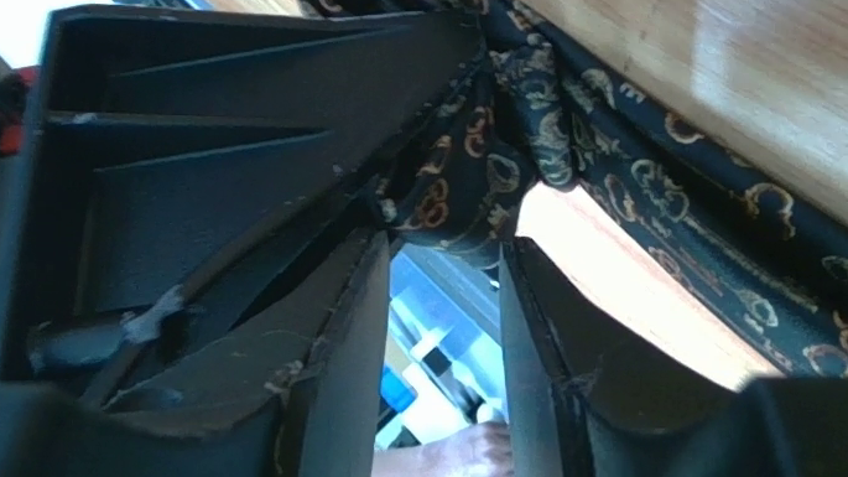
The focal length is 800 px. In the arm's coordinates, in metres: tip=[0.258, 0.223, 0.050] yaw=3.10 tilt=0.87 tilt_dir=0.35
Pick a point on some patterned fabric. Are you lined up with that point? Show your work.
Patterned fabric: pixel (542, 119)
Spot straight below the gripper: (545, 147)
Offset right in the picture ≈ -0.003 m
Offset up in the picture ≈ 0.007 m
Picture right, in the arm's axes = (cos(yaw), sin(yaw)) = (cos(3.10), sin(3.10)) = (-0.999, 0.042)
Picture up, in the arm's axes = (-sin(yaw), cos(yaw)) = (-0.042, -0.999)
Move = offset right · picture right + offset up · picture up = -0.003 · (-0.999, 0.042) + 0.007 · (-0.042, -0.999) = (0.003, -0.007) m
New position = tip + move = (0.258, 0.223) + (0.003, -0.007) = (0.261, 0.216) m
Length of the move = √(0.003² + (-0.007)²) = 0.008 m
Lined up (within 0.02 m)? 0.008 < 0.02, so yes
